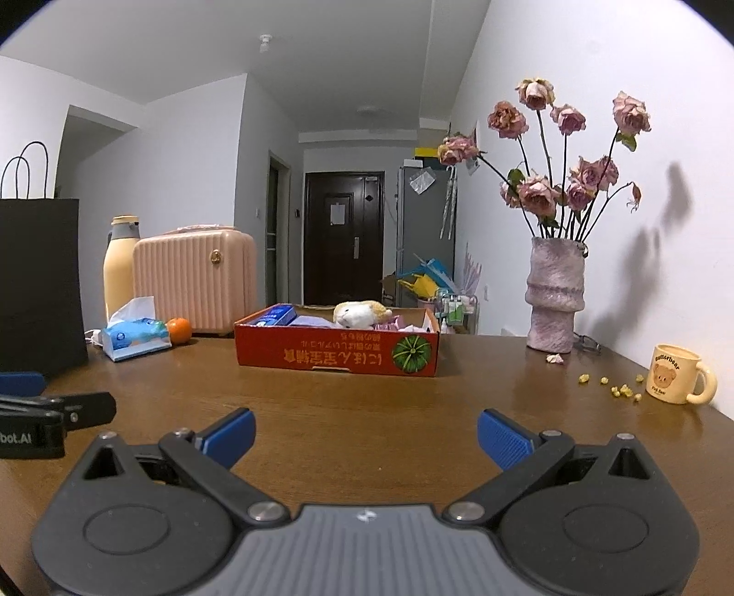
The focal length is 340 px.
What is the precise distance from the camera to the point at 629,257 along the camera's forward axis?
609 mm

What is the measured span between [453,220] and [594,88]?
249.7 cm

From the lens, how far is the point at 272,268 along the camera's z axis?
4.120 m

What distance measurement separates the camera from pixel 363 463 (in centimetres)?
29.5

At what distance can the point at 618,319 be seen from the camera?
2.180 feet

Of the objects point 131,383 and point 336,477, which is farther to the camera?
point 131,383

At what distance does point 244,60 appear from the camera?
7.109 ft

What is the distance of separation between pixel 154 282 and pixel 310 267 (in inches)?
174.61

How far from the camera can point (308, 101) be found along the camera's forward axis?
10.670 ft

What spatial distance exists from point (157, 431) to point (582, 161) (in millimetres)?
763

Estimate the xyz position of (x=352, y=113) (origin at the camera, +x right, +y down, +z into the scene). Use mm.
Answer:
(-200, -2746, 3692)

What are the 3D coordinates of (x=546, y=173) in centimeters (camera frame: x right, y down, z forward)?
(67.0, -59.0, 105.7)

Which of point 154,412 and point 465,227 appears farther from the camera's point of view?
point 465,227

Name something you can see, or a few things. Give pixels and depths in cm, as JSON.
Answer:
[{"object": "plush toy", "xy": [360, 313], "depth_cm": 56.4}, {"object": "red box", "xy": [337, 351], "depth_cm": 51.9}]

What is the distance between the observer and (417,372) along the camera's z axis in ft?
1.691

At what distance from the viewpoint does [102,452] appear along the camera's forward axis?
0.065m

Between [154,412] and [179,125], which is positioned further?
[179,125]

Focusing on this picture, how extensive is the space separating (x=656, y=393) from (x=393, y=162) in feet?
16.002
